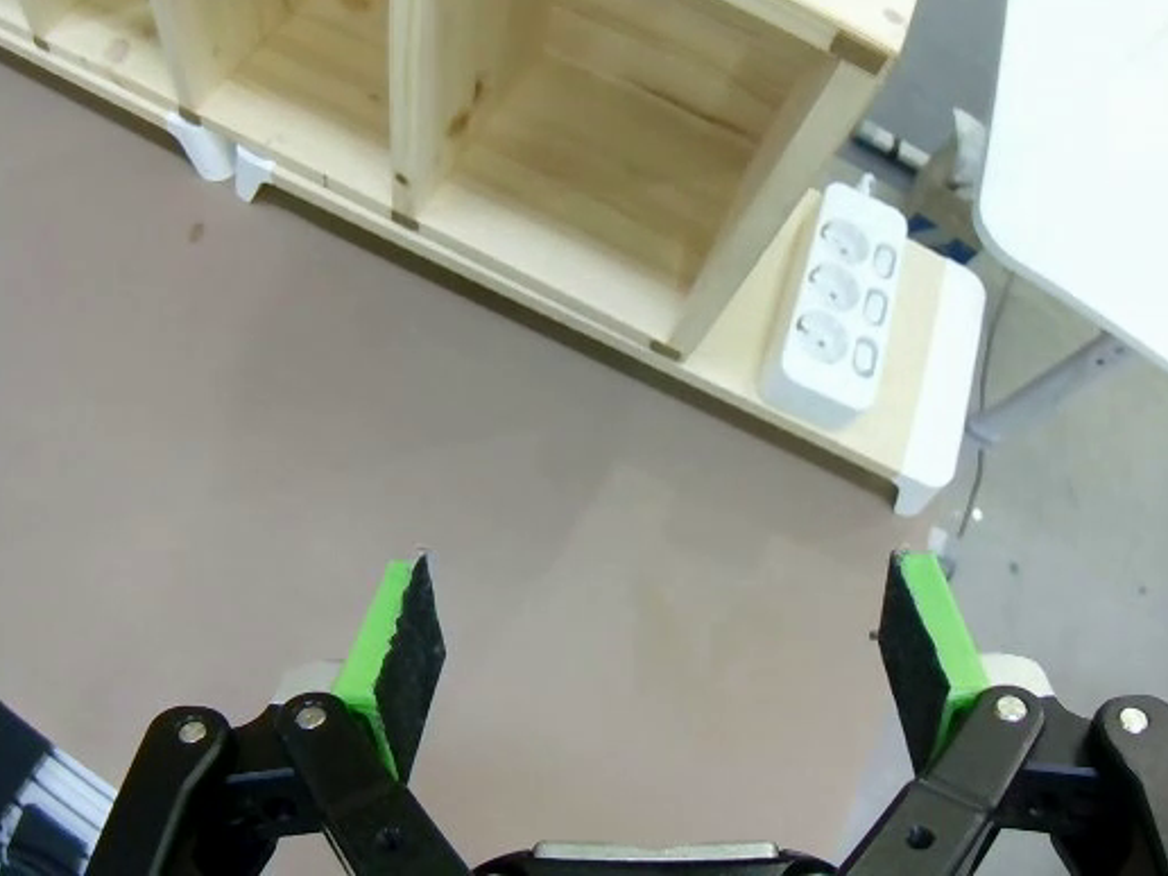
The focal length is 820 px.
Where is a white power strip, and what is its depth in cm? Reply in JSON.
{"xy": [822, 372], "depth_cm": 51.4}
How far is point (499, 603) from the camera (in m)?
0.489
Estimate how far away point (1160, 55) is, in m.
1.056
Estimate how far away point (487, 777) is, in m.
0.439
